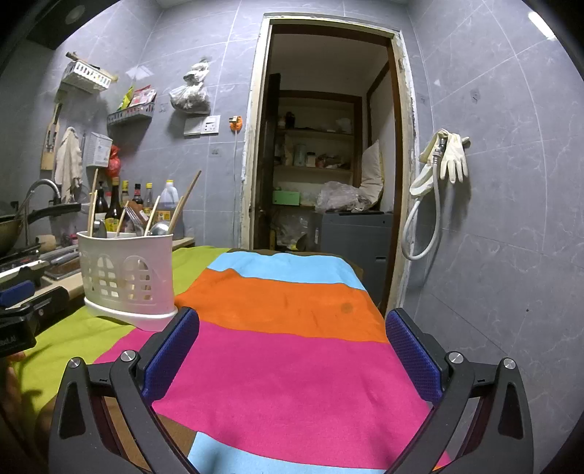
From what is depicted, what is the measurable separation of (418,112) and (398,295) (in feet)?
2.88

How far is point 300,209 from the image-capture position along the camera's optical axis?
2.13m

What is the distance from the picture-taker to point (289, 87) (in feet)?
6.16

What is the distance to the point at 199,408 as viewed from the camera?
0.14 m

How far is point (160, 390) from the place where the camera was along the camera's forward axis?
0.06m

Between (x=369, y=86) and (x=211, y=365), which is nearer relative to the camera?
(x=211, y=365)

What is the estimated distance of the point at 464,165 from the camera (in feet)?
1.84

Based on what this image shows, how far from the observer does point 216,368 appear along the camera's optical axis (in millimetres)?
202

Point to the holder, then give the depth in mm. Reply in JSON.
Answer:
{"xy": [128, 277], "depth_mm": 233}

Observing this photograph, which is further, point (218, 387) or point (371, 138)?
point (371, 138)

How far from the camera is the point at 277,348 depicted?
0.25 metres

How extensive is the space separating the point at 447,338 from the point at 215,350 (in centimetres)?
85.7

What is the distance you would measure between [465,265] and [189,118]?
50.16 inches

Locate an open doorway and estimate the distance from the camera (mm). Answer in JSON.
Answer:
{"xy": [321, 153], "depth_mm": 2096}

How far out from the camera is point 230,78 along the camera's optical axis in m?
0.80

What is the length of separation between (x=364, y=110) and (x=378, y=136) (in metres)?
0.51

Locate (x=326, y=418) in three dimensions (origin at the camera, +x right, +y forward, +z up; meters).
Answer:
(0.031, 0.143, -0.146)

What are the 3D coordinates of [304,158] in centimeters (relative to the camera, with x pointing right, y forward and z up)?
(14.6, 209.2, 84.2)

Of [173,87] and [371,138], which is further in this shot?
[371,138]

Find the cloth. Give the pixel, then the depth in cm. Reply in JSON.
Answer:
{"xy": [285, 372], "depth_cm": 20.7}
